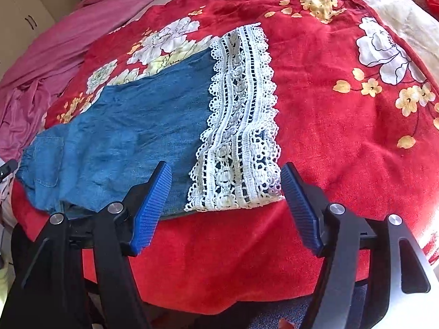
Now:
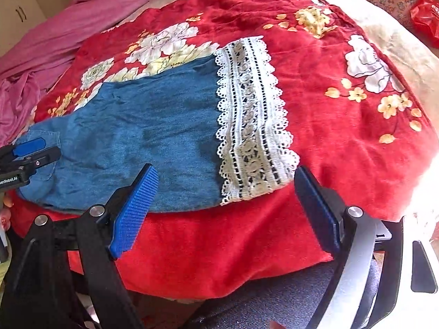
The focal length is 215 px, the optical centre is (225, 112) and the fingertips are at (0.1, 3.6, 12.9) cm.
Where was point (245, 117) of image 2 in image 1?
[232, 118]
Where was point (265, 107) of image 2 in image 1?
[252, 107]
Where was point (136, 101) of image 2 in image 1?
[131, 103]
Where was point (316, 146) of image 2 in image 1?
[322, 155]
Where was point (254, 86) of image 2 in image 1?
[246, 81]
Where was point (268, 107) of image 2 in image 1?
[256, 108]
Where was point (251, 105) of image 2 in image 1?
[240, 105]
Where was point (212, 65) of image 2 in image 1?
[208, 59]
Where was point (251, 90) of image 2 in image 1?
[243, 87]
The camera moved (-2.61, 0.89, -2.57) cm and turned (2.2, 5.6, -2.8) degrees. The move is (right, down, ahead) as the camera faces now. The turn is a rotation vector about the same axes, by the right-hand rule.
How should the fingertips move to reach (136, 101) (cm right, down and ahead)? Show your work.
Same point in image 1: (131, 103)
Lens distortion: small
Without the rotation = (131, 103) rotated by (-2.2, -5.6, 2.8) degrees = (105, 106)
Shift in x = 105 − 136 = -31 px
Pixels from centre = 105 − 225 = -120 px
Depth = (focal length × move right − pixels from centre × move ahead) ÷ shift = (215 × (-2.61) − (-120) × (-2.57)) ÷ (-31) = (-561.15 − 308.4) ÷ (-31) = -869.55 ÷ (-31) = 28.0 cm
Right of the camera ≈ -12.4 cm
Down from the camera ≈ -1.5 cm
Offset = (right, down, depth) − fingertips = (-12.4, -1.5, 28.0) − (0.1, 3.6, 12.9) = (-12.5, -5.1, 15.1) cm
If I closed now, would that point be between the fingertips? no
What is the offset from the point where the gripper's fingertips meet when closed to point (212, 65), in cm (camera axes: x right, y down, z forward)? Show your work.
Same point in image 1: (208, 59)
Lens distortion: small
Without the rotation = (208, 59) rotated by (-2.2, -5.6, 2.8) degrees = (189, 66)
Shift in x = 189 − 212 = -23 px
Pixels from centre = 189 − 225 = -36 px
Depth = (focal length × move right − pixels from centre × move ahead) ÷ shift = (215 × (-2.61) − (-36) × (-2.57)) ÷ (-23) = (-561.15 − 92.52) ÷ (-23) = -653.67 ÷ (-23) = 28.4 cm
Right of the camera = (x − centre x) × depth ÷ focal length = (212 − 225) × 28.4 ÷ 215 = -1.7 cm
Down from the camera = (y − centre y) × depth ÷ focal length = (65 − 112) × 28.4 ÷ 215 = -6.2 cm
Offset = (right, down, depth) − fingertips = (-1.7, -6.2, 28.4) − (0.1, 3.6, 12.9) = (-1.8, -9.8, 15.5) cm
If I closed now, would that point be between the fingertips? no
